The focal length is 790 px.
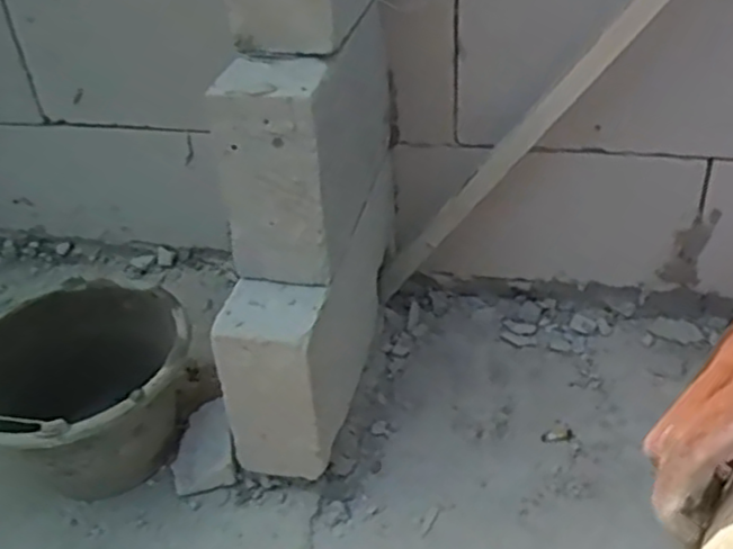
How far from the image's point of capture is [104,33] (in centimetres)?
98.8

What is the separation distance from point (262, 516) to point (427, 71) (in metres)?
0.55

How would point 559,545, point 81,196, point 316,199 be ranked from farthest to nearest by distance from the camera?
point 81,196, point 559,545, point 316,199

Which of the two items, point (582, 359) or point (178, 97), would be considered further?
point (178, 97)

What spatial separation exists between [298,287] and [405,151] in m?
0.29

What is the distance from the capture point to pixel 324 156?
0.70 meters

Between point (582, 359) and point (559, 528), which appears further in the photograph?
point (582, 359)

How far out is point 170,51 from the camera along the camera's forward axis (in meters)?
1.10

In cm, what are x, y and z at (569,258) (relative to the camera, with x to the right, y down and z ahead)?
(26.6, -2.1, 104.9)

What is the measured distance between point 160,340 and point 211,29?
49.5 centimetres

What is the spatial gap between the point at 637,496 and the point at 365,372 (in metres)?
0.33

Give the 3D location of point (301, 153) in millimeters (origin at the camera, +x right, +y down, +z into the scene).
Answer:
(-57, -106, 692)

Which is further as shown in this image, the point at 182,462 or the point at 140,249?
the point at 140,249

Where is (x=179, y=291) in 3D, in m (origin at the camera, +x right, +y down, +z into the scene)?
(-0.271, 0.025, 1.145)

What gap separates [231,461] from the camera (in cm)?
84.6

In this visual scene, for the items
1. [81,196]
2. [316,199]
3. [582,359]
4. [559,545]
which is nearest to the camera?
[316,199]

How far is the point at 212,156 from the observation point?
3.583 feet

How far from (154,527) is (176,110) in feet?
2.05

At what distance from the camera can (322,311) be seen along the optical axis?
2.481 ft

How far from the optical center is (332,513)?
32.90 inches

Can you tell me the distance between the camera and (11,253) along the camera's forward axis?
1.22 m

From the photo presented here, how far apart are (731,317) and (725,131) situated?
0.26m

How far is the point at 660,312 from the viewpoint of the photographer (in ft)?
3.45
